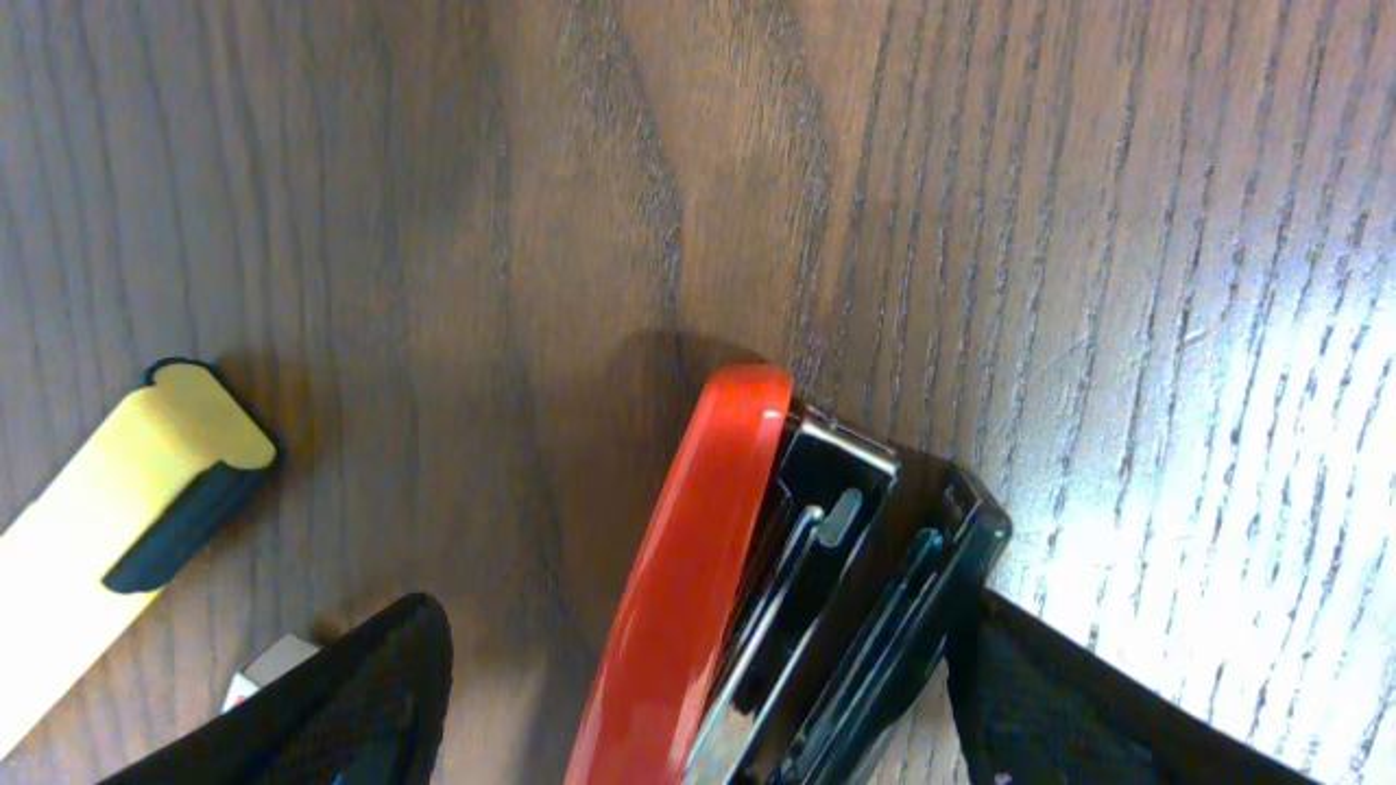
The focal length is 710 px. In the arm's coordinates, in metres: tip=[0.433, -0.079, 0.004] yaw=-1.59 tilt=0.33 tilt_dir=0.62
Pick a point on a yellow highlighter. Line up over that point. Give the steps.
Yellow highlighter: at (171, 465)
Going straight down, the gripper lands at: (689, 649)
Error right in the image ≈ -0.078 m
Error up in the image ≈ 0.020 m
Image right, in the arm's axes = (cos(yaw), sin(yaw)) = (cos(-1.59), sin(-1.59)) = (-0.019, -1.000)
Image up, in the arm's axes = (-sin(yaw), cos(yaw)) = (1.000, -0.019)
Move = error right · image right + error up · image up = -0.078 · (-0.019, -1.000) + 0.020 · (1.000, -0.019) = (0.021, 0.078) m
Target = tip + move = (0.433, -0.079) + (0.021, 0.078) = (0.454, -0.001) m
Distance to move = √(0.021² + 0.078²) = 0.081 m
Already lined up (within 0.02 m)? 0.081 ≥ 0.02, so no
